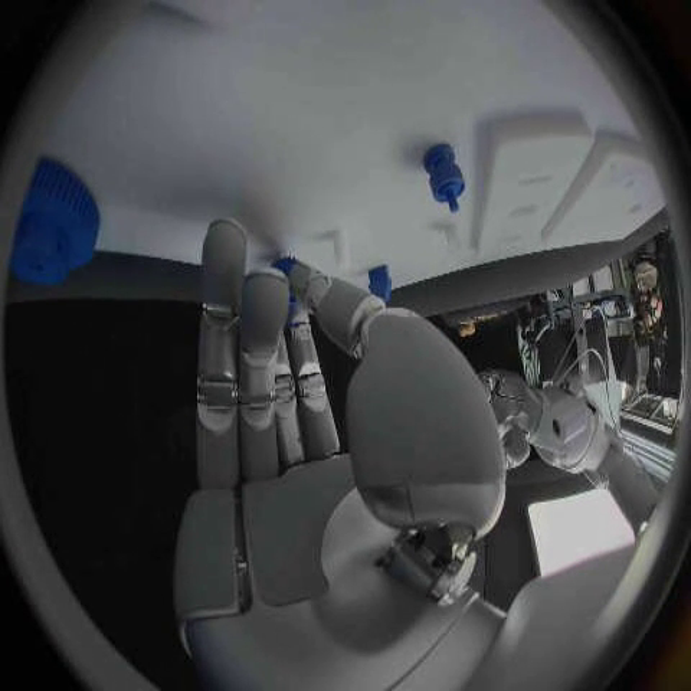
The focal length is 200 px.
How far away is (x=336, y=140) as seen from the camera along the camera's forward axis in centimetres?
5.2

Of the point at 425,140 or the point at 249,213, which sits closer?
the point at 425,140

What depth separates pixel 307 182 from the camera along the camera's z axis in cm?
6.9

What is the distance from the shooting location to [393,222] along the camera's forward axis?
0.340 feet

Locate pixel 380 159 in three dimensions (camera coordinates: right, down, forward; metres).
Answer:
(0.016, -0.059, 0.061)

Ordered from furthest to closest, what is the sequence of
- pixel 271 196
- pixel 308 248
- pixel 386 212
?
pixel 308 248
pixel 386 212
pixel 271 196

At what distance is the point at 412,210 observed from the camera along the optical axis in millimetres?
94

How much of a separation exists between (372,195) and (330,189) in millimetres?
21

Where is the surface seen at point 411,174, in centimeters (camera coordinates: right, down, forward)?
(3.1, -6.0, 6.9)

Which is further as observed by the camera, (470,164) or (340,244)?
(340,244)

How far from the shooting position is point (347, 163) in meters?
0.063

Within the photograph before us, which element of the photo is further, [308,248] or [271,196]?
[308,248]

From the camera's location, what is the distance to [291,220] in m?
0.091

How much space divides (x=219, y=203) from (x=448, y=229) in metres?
0.134

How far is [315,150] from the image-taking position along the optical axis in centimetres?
5.5

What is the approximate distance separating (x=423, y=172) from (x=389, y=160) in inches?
0.70

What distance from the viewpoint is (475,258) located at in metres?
0.155

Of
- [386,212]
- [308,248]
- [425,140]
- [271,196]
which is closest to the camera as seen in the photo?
[425,140]

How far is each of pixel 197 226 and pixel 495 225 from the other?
17.2cm

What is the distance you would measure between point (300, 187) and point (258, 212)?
0.023m

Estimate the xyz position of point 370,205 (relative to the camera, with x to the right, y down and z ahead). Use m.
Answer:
(0.016, -0.057, 0.088)

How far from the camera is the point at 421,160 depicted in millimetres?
61

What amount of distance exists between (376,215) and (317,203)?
0.034m
